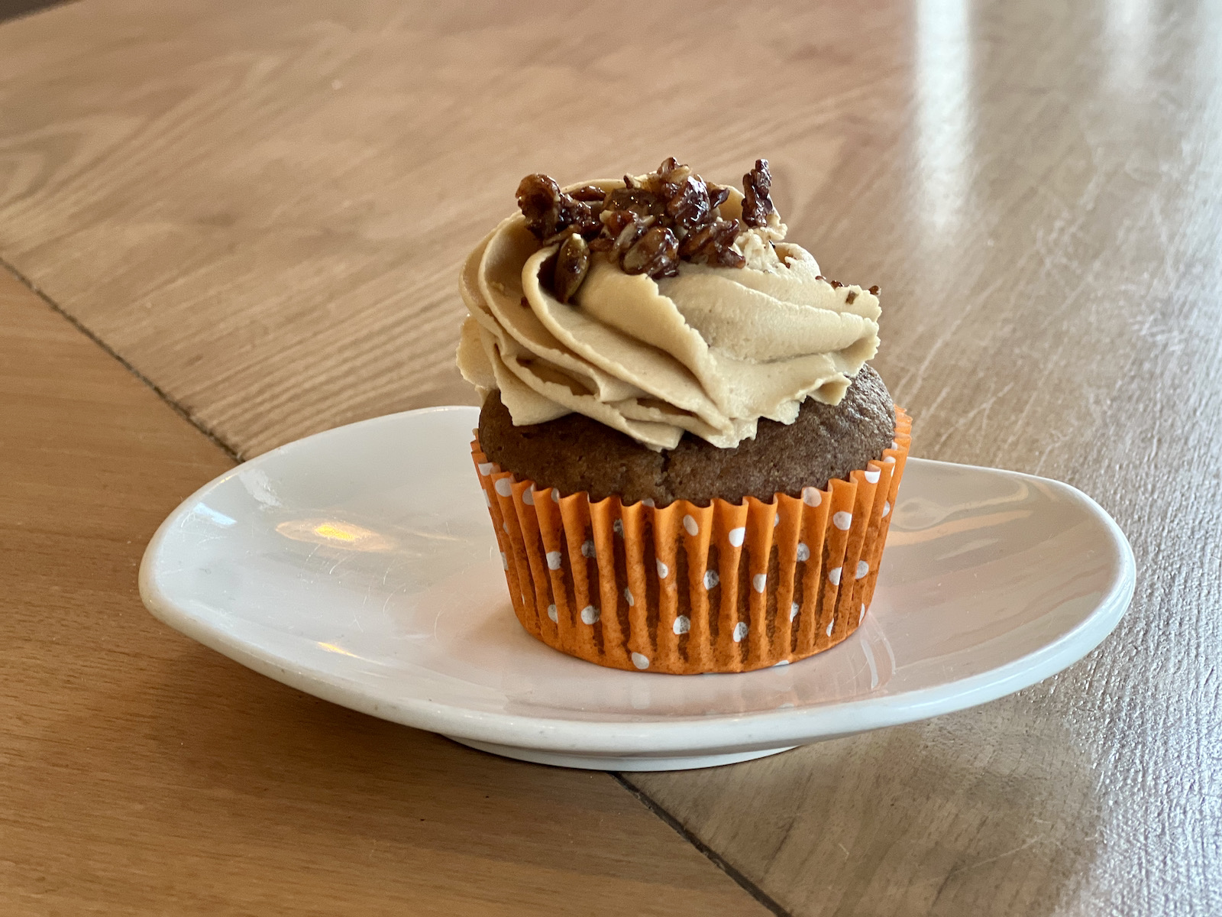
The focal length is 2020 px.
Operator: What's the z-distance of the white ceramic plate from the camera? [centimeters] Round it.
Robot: Along the camera's viewing axis, the white ceramic plate is 32 cm out.
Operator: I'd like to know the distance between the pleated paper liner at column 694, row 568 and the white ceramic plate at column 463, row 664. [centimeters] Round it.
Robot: The segment joining the pleated paper liner at column 694, row 568 and the white ceramic plate at column 463, row 664 has a length of 4 cm.
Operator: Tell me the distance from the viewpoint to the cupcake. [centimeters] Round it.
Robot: The cupcake is at a depth of 31 cm.
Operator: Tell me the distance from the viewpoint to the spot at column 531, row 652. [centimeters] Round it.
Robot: Along the camera's viewing axis, the spot at column 531, row 652 is 33 cm out.
